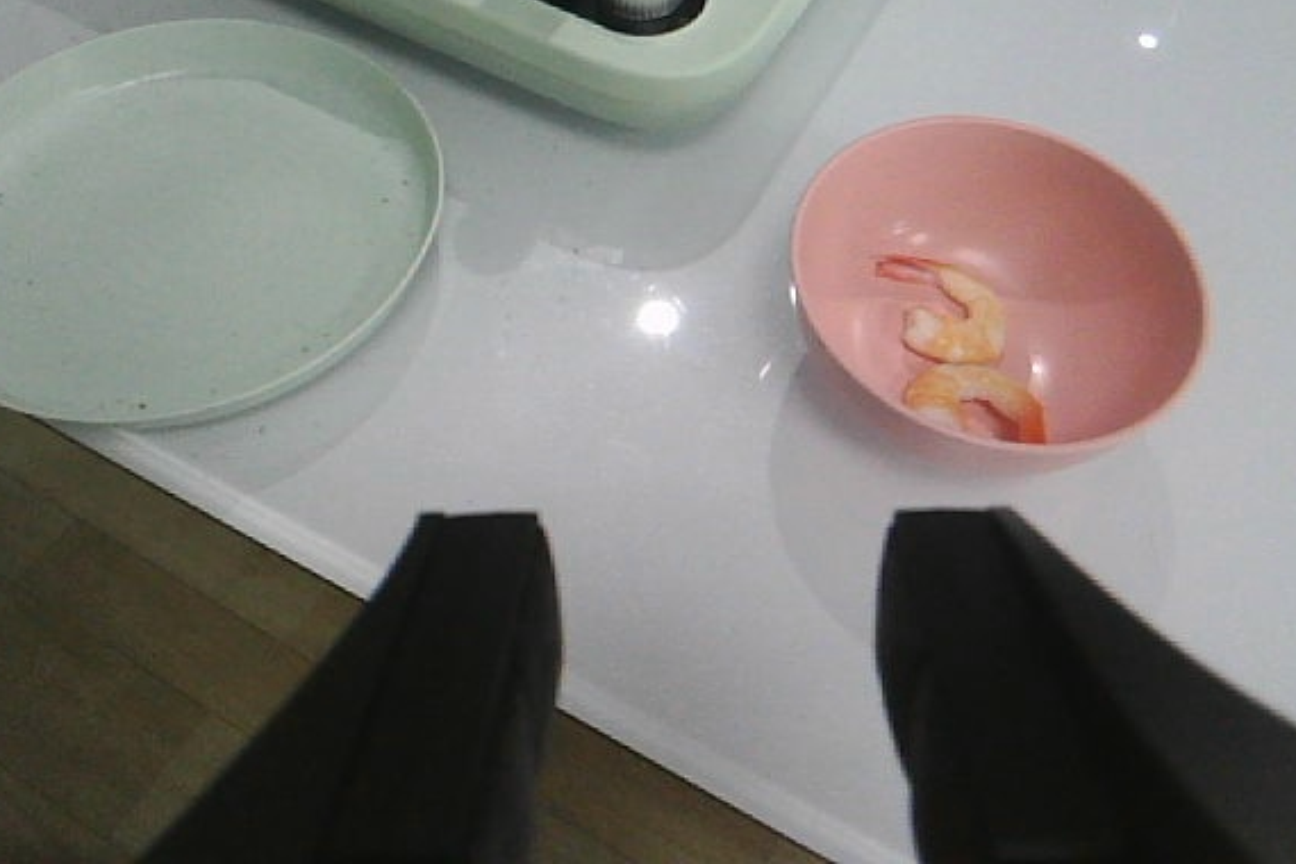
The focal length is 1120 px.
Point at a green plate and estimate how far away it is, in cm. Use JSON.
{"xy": [205, 194], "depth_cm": 42.4}
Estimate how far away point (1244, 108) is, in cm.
50.1
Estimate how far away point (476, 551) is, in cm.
11.0
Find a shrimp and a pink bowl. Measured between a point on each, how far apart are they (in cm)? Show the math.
Shrimp: pixel (937, 392), depth: about 38.1 cm
Pink bowl: pixel (1090, 267), depth: about 40.0 cm
Offset in the image plane: about 7.2 cm
Depth offset = 40.0 - 38.1 = 1.9 cm
Straight-line distance = sqrt(offset in the image plane^2 + depth offset^2) = sqrt(7.2^2 + 1.9^2) = 7.4 cm
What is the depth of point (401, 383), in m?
0.39
